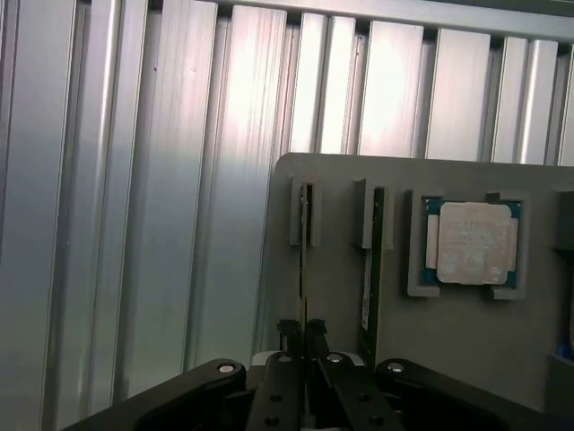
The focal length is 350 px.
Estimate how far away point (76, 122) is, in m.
0.199
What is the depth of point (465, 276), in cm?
18.4
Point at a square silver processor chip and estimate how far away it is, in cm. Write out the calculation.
Location: (472, 243)
Opposite edges: (472, 285), (477, 202)
Apparent size = √((477 − 472)² + (285 − 202)²) = 83 px
Physical size ≈ 4.3 cm
Distance = focal length × physical size / apparent size = 350 × 4.3 / 83 = 18.1 cm
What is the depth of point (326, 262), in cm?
19.4
